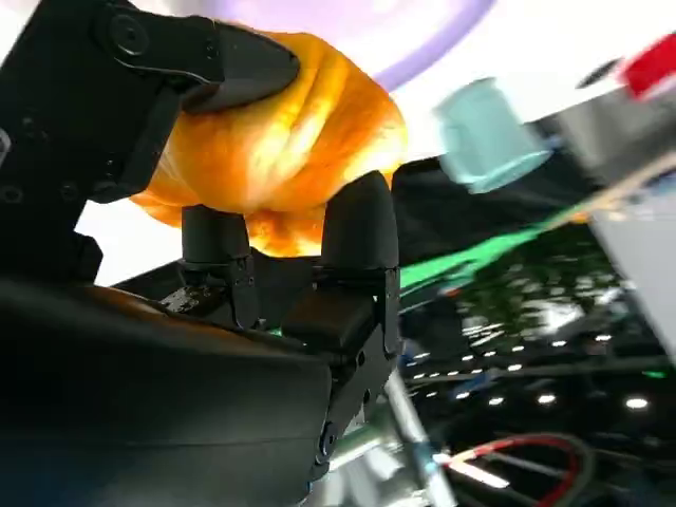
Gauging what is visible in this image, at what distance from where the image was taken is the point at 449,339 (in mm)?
3644

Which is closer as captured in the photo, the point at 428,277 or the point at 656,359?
the point at 428,277

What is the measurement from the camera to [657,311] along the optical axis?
1942 mm

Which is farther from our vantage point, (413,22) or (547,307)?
(547,307)

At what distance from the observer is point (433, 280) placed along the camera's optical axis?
3.818ft

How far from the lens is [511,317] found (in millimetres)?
3456

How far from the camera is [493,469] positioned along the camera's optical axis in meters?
3.215

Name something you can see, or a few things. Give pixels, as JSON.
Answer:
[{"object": "bread", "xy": [280, 136]}]

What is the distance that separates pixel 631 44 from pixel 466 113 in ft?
0.825

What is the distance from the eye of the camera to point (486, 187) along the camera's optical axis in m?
0.424

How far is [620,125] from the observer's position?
1627 millimetres

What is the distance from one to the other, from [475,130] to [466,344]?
11.548ft

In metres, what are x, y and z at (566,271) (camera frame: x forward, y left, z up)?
(3.178, -1.761, -0.109)

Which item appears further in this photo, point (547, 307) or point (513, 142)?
point (547, 307)

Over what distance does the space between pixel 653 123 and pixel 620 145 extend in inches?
4.85

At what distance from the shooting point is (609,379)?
302.6 cm

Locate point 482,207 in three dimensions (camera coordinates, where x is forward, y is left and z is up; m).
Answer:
(0.911, -0.316, 0.111)

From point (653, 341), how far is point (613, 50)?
3.152 metres
